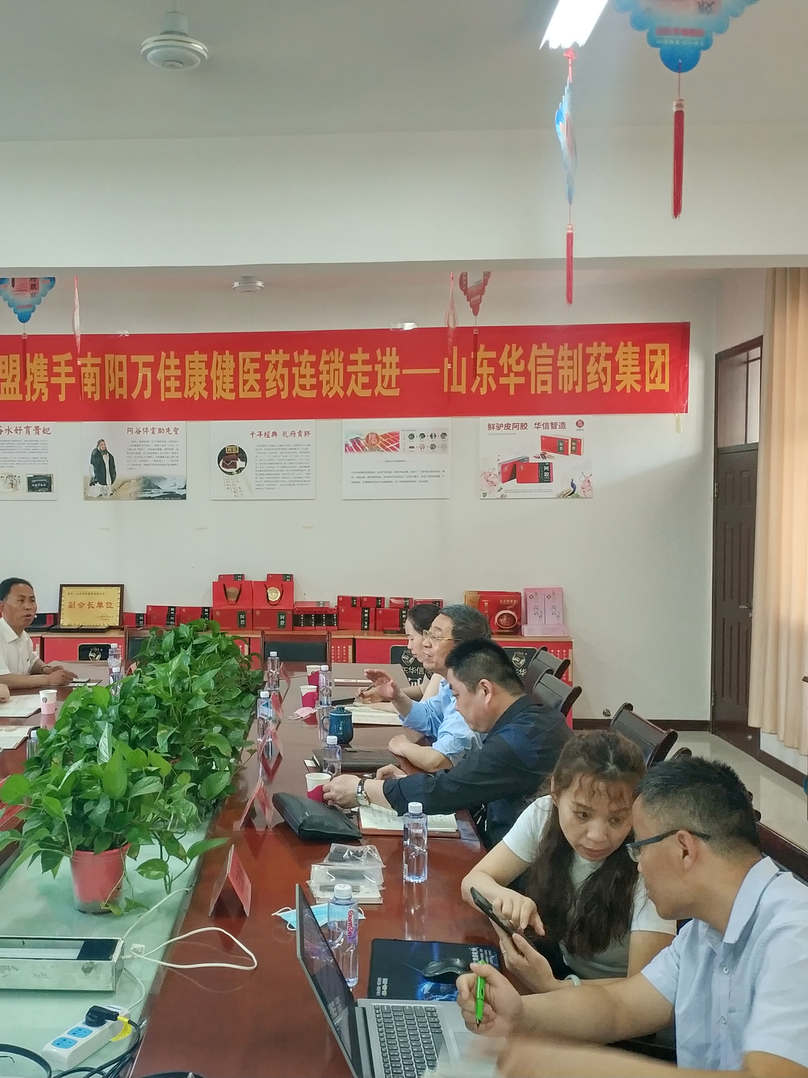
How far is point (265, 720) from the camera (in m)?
5.18
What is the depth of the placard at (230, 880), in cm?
311.1
